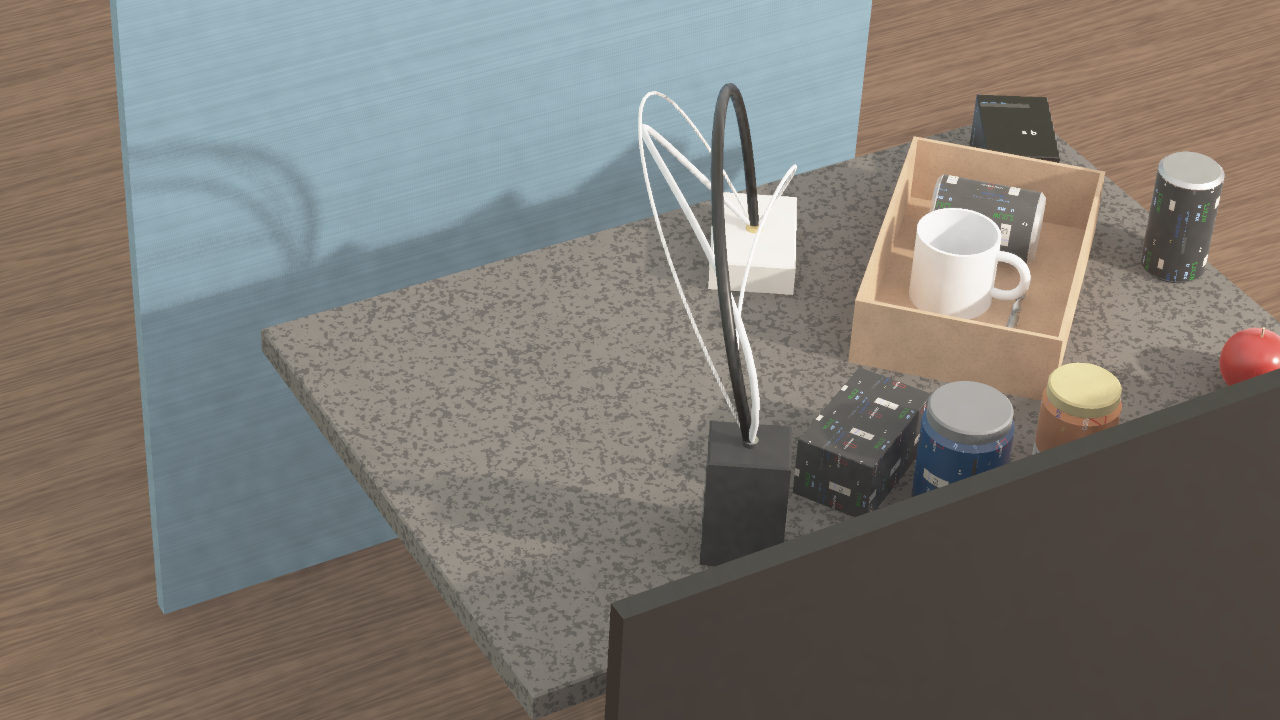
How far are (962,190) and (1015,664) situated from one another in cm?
61.3

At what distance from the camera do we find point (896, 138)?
4243mm

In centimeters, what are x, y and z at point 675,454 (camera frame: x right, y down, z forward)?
(3.3, 8.8, 263.0)

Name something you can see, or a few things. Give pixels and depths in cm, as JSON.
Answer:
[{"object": "mug", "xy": [960, 264], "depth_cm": 276.7}, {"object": "jar", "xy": [962, 434], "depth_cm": 249.5}]

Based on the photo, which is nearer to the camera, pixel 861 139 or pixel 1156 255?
pixel 1156 255

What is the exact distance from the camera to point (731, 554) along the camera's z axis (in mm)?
2498

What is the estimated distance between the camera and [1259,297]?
396.5cm

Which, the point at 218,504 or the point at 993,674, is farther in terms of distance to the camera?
the point at 218,504

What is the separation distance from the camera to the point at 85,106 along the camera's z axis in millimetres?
4211

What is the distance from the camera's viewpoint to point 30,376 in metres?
3.701

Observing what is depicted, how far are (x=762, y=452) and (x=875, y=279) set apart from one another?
40.7 centimetres

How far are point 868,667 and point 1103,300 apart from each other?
676 mm

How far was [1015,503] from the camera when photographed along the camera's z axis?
2.296 metres

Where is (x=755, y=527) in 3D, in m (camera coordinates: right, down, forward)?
(0.101, 0.147, 2.478)

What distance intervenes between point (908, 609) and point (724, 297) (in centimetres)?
31.6

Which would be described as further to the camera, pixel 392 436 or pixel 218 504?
pixel 218 504

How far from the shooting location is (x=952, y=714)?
2.422 m

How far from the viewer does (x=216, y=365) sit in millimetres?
3180
